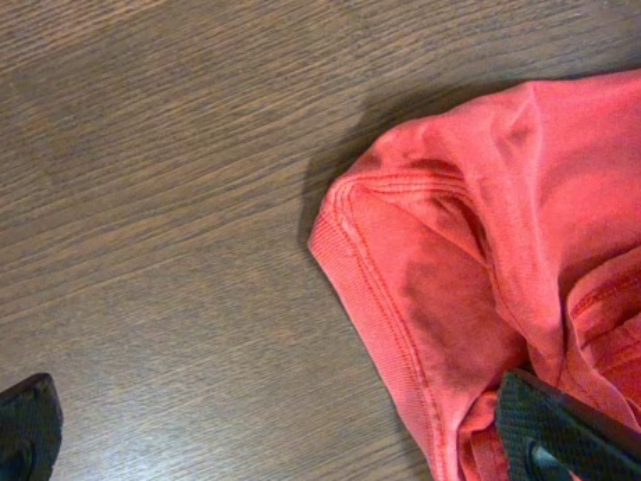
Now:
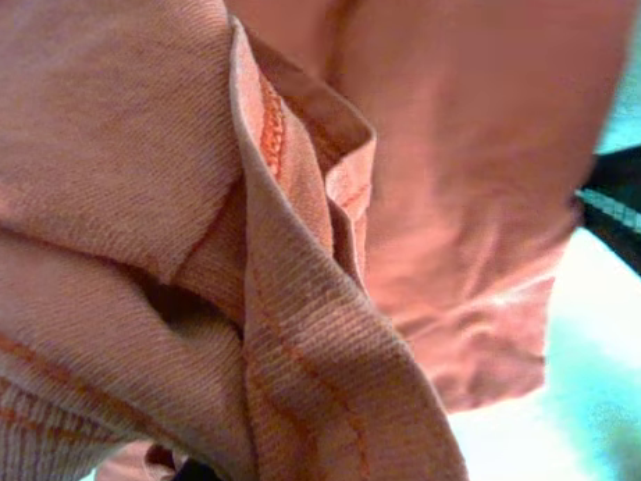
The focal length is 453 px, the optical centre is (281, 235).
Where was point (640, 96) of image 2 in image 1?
out of view
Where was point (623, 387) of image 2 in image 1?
out of view
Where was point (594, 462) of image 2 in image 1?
out of view
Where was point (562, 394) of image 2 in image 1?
out of view
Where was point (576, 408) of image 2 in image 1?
out of view
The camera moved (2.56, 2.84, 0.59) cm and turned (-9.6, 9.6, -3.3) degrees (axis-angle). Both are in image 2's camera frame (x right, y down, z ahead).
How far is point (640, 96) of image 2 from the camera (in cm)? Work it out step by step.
Match in image 1: out of view, so can't triangulate
Estimated depth ≈ 23.9 cm
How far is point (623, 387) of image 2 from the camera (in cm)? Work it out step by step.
Match in image 1: out of view, so can't triangulate
Estimated depth ≈ 32.1 cm
